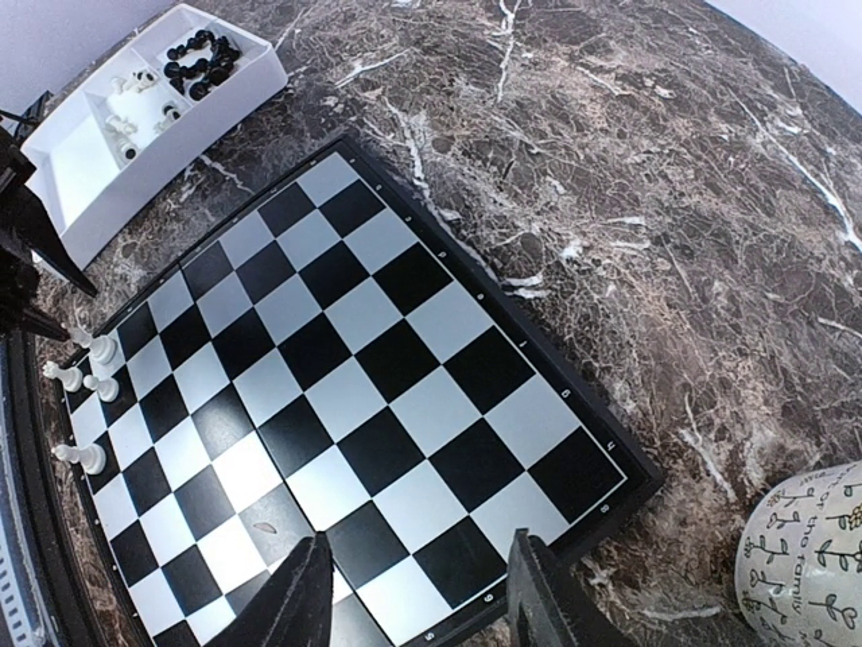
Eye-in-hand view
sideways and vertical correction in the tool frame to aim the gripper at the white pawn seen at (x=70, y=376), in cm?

left by 23.8 cm; down by 5.4 cm

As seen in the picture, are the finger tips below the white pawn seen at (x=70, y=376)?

yes

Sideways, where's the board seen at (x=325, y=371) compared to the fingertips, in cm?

left by 4.8 cm

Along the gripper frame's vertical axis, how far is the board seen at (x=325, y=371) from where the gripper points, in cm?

down by 3.2 cm

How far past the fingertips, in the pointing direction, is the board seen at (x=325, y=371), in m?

about 0.133 m

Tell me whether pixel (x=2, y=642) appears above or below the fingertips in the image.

below

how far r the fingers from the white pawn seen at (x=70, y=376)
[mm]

about 286 mm

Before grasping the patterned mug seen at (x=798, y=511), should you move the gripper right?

yes

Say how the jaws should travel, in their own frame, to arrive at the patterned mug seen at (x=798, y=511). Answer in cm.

right by 15.1 cm; down by 3.6 cm; forward by 2.4 cm

